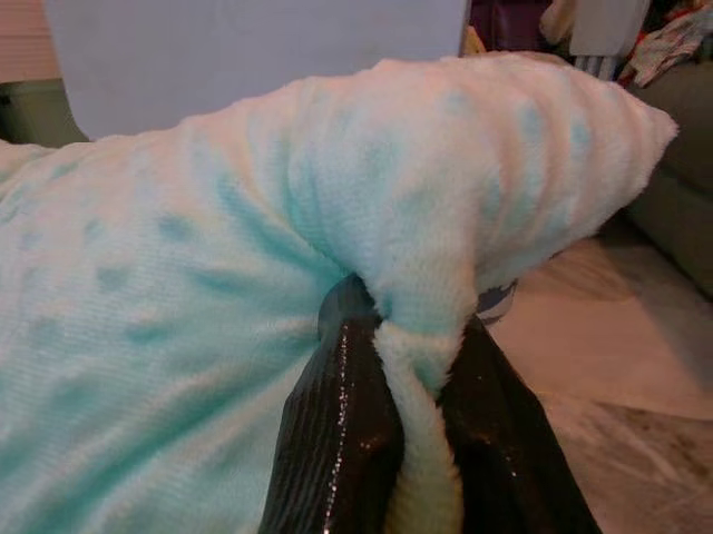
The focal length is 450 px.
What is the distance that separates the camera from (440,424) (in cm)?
6.3

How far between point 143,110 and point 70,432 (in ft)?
1.257

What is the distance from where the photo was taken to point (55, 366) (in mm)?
93

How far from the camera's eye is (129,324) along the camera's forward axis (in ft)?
0.310

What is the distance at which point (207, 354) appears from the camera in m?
0.095

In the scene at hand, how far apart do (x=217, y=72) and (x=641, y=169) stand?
343 millimetres

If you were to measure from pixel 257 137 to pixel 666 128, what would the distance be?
4.64 inches

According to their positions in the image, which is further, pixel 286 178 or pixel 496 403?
pixel 286 178

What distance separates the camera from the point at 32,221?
12.0cm

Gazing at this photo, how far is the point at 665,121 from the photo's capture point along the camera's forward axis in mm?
133

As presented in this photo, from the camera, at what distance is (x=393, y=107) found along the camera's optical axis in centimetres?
8.9

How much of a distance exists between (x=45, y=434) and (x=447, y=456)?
8.0 centimetres

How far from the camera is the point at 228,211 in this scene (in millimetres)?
105

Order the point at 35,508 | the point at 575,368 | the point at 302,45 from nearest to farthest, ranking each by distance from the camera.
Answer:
the point at 35,508 < the point at 302,45 < the point at 575,368

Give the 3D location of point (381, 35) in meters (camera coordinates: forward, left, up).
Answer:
(0.322, -0.018, 0.164)

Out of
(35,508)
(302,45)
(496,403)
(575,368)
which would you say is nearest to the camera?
(496,403)

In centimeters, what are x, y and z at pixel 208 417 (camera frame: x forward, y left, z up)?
(9.2, 3.0, -3.1)

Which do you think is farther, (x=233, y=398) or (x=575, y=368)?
(x=575, y=368)

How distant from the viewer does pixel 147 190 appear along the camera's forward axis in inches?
4.49

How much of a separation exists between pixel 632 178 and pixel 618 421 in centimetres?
70.7

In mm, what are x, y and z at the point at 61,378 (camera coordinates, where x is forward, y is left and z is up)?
(92, 60, -24)

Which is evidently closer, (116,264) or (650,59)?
(116,264)
